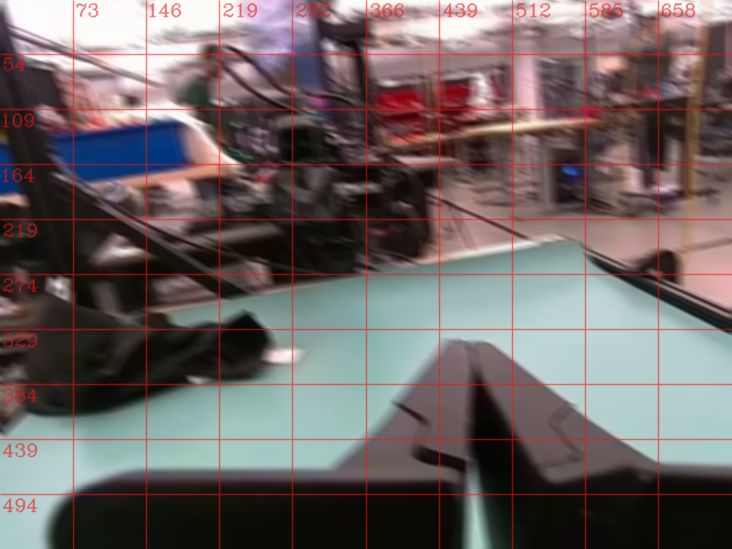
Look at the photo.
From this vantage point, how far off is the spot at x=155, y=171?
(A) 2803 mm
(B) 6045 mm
A
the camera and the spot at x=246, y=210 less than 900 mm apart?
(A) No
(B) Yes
A
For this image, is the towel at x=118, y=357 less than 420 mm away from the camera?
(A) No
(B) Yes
A
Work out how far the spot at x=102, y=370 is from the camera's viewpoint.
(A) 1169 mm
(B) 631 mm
B
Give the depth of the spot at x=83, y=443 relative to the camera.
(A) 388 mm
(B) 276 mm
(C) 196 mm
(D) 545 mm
D
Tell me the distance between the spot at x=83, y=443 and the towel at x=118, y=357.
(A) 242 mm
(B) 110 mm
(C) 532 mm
B
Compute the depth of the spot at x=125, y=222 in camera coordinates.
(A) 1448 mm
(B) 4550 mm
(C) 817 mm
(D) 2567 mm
C
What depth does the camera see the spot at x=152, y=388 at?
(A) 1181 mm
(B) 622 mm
B
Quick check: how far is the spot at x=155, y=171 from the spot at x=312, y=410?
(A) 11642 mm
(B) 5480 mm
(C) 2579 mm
C
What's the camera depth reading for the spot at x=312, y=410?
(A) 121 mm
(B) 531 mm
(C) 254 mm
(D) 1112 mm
B
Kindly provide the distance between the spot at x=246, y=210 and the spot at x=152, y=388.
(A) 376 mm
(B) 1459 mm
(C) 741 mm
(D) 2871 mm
C
